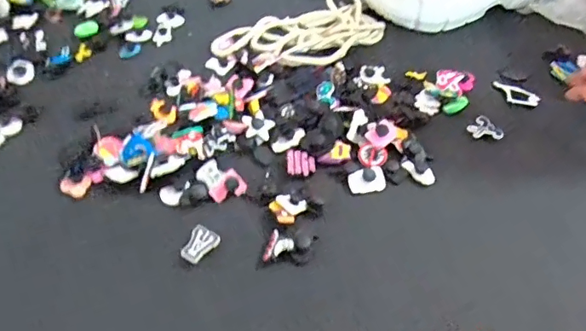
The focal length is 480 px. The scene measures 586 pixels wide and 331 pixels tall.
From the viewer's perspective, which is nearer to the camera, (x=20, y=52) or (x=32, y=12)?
(x=20, y=52)

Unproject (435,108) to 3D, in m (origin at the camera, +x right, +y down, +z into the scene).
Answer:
(0.137, -0.054, 0.461)

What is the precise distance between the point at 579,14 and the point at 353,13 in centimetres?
27.4

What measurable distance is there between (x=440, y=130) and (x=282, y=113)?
5.81 inches

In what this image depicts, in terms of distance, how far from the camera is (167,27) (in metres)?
0.55

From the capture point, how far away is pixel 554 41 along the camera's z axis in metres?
0.54

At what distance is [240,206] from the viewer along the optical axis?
38.1cm

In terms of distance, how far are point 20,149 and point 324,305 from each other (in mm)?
289

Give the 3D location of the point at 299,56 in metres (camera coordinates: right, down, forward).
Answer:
(0.007, -0.112, 0.498)

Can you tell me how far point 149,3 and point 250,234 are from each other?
351 millimetres

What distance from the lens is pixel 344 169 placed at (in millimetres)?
407

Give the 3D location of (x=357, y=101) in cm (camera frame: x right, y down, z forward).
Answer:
(6.2, -6.1, 46.6)

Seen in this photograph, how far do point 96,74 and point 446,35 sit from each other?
391 millimetres

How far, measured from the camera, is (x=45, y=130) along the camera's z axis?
1.419ft

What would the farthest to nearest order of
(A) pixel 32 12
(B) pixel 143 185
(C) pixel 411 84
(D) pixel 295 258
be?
(A) pixel 32 12 > (C) pixel 411 84 > (B) pixel 143 185 > (D) pixel 295 258

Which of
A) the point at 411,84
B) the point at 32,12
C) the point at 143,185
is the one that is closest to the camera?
the point at 143,185

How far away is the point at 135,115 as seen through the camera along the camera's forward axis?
17.92 inches

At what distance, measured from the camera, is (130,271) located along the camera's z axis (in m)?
0.34

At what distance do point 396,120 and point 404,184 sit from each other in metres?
0.08

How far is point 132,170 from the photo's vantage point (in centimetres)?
40.0

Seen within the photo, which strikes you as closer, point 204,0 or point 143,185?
point 143,185

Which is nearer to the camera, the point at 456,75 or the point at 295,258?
the point at 295,258

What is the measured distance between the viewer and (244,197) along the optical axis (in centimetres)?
38.7
